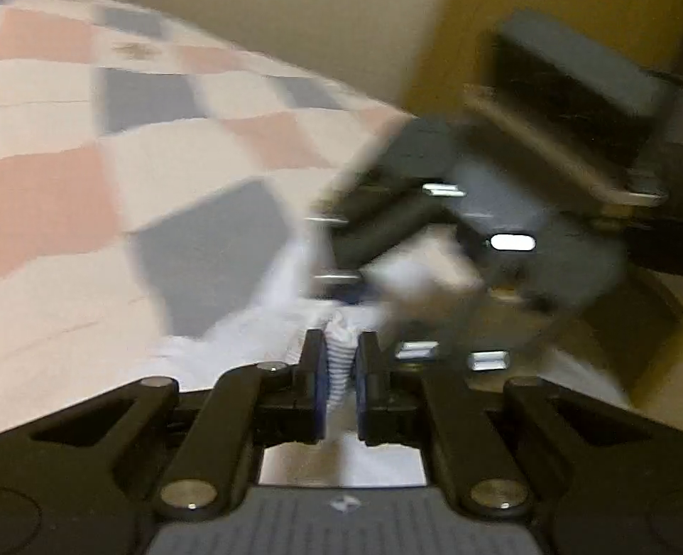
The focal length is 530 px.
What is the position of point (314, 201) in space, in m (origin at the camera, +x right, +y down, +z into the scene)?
(-0.021, -0.060, 0.412)

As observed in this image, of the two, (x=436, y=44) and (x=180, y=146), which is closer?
(x=180, y=146)

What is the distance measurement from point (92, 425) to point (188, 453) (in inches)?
0.79

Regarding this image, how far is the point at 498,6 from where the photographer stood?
4.803 feet

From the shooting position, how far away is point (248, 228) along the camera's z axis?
355 mm

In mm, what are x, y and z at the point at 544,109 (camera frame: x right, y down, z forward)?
(92, -74, 214)

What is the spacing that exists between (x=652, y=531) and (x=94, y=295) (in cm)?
26.0

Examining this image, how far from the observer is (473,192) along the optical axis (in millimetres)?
226

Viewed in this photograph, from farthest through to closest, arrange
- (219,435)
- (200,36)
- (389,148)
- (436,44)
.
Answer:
(436,44) > (200,36) > (389,148) > (219,435)

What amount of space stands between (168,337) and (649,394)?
1.514m

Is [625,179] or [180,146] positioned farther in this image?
[180,146]

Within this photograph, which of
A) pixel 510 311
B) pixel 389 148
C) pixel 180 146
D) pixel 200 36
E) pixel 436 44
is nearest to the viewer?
pixel 510 311

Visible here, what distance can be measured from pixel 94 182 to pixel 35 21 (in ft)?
0.976

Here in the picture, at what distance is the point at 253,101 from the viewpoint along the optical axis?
1.991ft

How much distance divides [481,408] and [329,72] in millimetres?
1844

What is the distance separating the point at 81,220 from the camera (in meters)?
0.296

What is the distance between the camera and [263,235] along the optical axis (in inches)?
13.95

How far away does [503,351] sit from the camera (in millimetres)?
195

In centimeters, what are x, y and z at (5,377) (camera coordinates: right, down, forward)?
(-13.8, 4.5, 18.1)

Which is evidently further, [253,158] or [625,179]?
[253,158]

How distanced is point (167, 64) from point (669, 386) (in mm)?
1483

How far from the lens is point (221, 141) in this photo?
0.453 m

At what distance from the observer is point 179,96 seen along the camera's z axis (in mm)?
520
